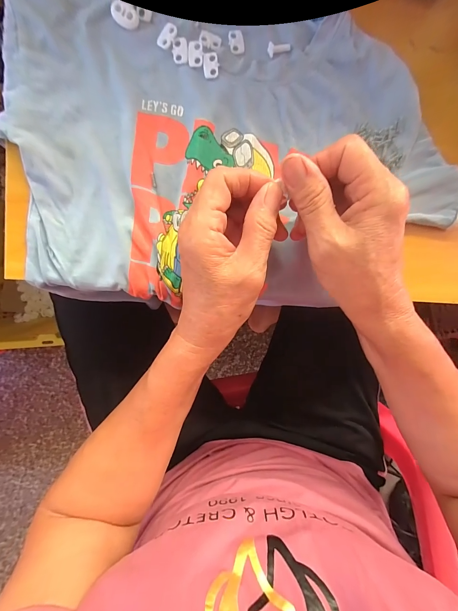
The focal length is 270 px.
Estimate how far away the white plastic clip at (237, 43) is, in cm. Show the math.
Edge pixels: (234, 29), (238, 55)
Actual span ≈ 2.2 cm
Span in the image = √((238 - 234)² + (55 - 29)²) = 26 px
Depth = focal length × actual span / span in the image = 270 × 2.2 / 26 = 22.8 cm
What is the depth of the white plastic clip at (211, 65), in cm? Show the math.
Edge pixels: (208, 52), (213, 79)
Actual span ≈ 2.3 cm
Span in the image = √((213 - 208)² + (79 - 52)²) = 27 px
Depth = focal length × actual span / span in the image = 270 × 2.3 / 27 = 23.0 cm
